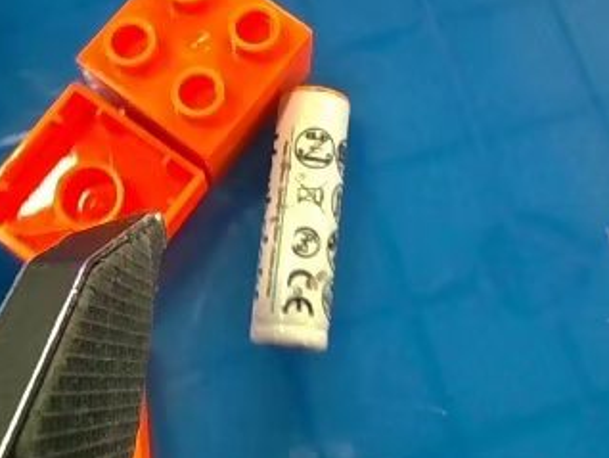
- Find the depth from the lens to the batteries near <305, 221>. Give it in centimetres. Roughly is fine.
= 14
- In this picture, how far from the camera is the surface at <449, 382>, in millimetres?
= 144
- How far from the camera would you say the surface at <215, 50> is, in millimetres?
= 134
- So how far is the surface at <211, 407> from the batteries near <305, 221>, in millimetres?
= 38
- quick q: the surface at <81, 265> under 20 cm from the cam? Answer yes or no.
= Yes
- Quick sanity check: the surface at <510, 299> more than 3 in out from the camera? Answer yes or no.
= Yes
